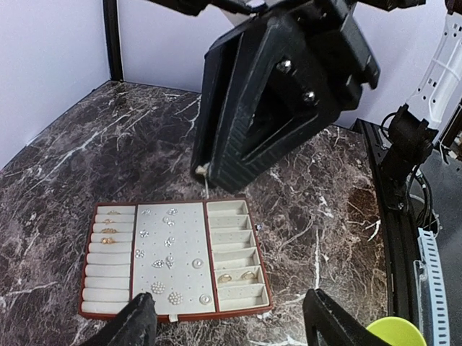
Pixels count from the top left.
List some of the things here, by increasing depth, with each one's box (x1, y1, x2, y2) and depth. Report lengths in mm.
yellow round object: [366, 316, 427, 346], 196 mm
silver earring: [168, 292, 183, 305], 232 mm
silver earring: [199, 294, 212, 305], 235 mm
silver earring: [152, 260, 165, 269], 259 mm
gold ring: [218, 274, 232, 283], 259 mm
silver earring: [165, 256, 174, 269], 263 mm
silver earring: [192, 258, 204, 269], 264 mm
gold ring: [241, 271, 256, 280], 265 mm
silver earring: [135, 249, 144, 258], 265 mm
white jewelry tray: [79, 199, 272, 321], 270 mm

